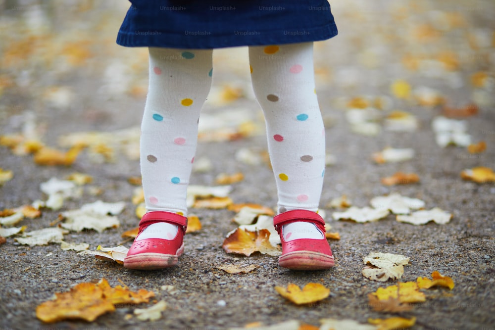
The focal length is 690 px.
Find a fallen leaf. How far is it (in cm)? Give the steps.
Location: (75, 305)
Edges: (36, 312), (111, 303)
Size in the image = √((111 - 36)² + (312 - 303)²) = 76 px
True size ≈ 7.7 cm
Depth = focal length · true size / size in the image = 690 · 7.7 / 76 = 69.9 cm
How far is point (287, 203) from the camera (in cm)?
81.7
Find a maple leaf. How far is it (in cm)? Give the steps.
Location: (426, 216)
Edges: (395, 218), (451, 215)
Size in the image = √((451 - 395)² + (218 - 215)²) = 56 px
True size ≈ 7.7 cm
Depth = focal length · true size / size in the image = 690 · 7.7 / 56 = 94.9 cm
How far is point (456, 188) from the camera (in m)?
1.070
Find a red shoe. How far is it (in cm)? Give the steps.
Location: (157, 246)
Edges: (135, 268), (181, 215)
Size in the image = √((181 - 135)² + (268 - 215)²) = 70 px
True size ≈ 7.9 cm
Depth = focal length · true size / size in the image = 690 · 7.9 / 70 = 77.9 cm
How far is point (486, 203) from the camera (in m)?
0.999
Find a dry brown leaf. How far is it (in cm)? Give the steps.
Location: (249, 243)
Edges: (223, 241), (277, 247)
Size in the image = √((277 - 223)² + (247 - 241)²) = 54 px
True size ≈ 6.9 cm
Depth = focal length · true size / size in the image = 690 · 6.9 / 54 = 88.2 cm
